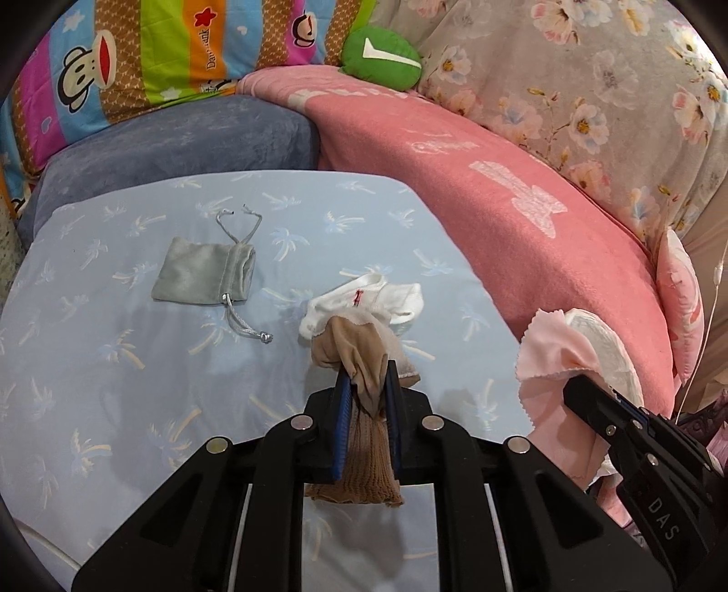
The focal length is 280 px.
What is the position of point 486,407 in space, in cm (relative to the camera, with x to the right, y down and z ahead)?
(10.4, 9.8, 22.2)

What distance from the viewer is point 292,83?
0.628 meters

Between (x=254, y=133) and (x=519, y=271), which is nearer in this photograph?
(x=519, y=271)

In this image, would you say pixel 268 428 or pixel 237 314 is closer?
pixel 268 428

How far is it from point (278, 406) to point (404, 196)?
352 millimetres

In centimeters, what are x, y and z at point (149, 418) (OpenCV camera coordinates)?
(-16.1, 8.8, 14.1)

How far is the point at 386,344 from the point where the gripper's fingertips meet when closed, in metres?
0.015

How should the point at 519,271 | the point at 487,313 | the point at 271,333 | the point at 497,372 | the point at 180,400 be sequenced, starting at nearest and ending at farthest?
1. the point at 180,400
2. the point at 271,333
3. the point at 497,372
4. the point at 487,313
5. the point at 519,271

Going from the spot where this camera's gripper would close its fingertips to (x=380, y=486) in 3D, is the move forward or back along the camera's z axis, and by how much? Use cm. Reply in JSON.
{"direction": "back", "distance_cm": 3.7}

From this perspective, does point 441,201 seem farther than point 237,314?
Yes

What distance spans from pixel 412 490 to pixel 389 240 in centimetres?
26.5

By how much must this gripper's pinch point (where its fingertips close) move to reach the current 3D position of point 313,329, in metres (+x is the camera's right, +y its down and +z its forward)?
(-0.046, -0.009, 0.091)

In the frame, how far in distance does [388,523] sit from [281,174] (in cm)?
43.0

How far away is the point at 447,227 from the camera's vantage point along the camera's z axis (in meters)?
0.478

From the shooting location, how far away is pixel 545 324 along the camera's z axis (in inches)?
4.93

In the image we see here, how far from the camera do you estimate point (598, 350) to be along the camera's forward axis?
352 mm

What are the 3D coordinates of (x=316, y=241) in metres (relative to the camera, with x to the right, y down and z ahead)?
(-0.058, -0.061, 0.297)

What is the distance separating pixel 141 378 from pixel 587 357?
0.294 meters

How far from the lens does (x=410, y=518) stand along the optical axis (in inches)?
5.94

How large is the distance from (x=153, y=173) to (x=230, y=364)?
0.438 meters

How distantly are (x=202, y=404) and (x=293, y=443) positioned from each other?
0.142 metres

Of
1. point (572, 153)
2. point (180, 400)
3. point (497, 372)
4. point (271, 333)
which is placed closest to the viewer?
point (180, 400)

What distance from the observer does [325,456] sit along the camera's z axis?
0.225ft

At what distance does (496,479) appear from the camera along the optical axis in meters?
0.062

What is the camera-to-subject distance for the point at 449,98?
2.971 feet

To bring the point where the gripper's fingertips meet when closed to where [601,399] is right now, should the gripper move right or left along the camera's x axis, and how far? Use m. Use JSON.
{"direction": "right", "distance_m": 0.110}

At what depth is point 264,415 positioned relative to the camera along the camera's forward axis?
175 mm
